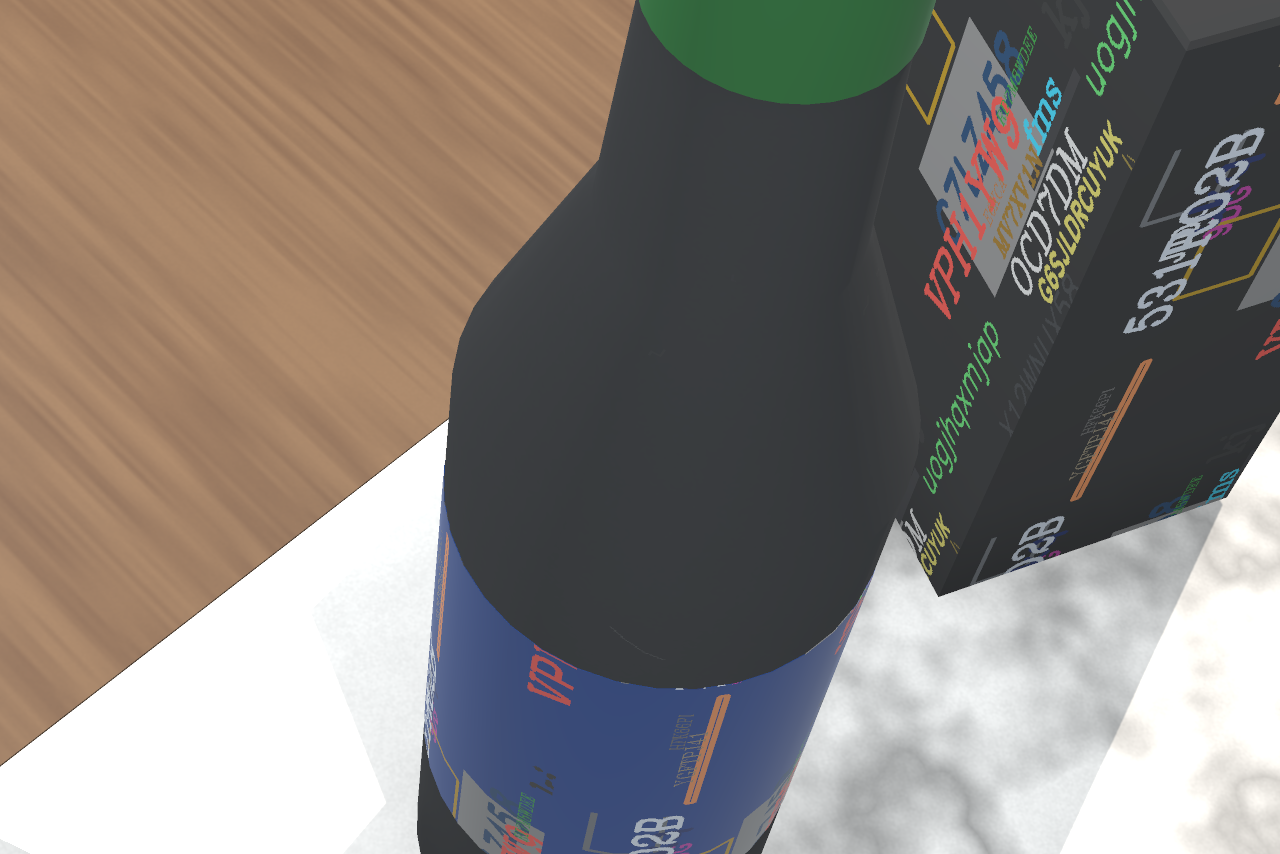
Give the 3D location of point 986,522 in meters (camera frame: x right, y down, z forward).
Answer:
(0.062, 0.017, 0.432)

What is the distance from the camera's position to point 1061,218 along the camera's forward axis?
368 mm

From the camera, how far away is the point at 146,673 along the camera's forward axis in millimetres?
429

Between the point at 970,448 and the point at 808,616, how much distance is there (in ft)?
0.408

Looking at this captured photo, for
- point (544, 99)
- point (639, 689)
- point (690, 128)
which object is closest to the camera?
point (690, 128)

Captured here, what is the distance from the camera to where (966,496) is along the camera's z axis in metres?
0.429

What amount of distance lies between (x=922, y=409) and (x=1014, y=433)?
3.3 cm

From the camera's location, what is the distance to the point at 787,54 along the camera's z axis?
229 millimetres

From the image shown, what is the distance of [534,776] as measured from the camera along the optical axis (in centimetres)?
34.3

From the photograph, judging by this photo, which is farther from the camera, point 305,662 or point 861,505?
point 305,662

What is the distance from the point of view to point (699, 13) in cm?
22.9

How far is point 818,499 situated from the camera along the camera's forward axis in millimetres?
287

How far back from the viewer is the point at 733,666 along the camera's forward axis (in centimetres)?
30.7

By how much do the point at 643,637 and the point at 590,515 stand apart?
0.021 metres

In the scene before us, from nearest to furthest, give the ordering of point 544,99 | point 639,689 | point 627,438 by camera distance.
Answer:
point 627,438 → point 639,689 → point 544,99

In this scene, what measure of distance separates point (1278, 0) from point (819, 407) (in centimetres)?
10.0

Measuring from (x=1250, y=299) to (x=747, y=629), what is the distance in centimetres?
14.0

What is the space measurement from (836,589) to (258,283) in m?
0.205

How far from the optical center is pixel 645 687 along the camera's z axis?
31.0 centimetres

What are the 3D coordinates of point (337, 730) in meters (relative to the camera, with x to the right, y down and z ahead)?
(-0.053, 0.054, 0.427)

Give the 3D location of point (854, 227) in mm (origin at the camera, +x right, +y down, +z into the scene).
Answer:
(23, -21, 260)

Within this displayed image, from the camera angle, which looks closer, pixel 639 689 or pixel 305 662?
pixel 639 689
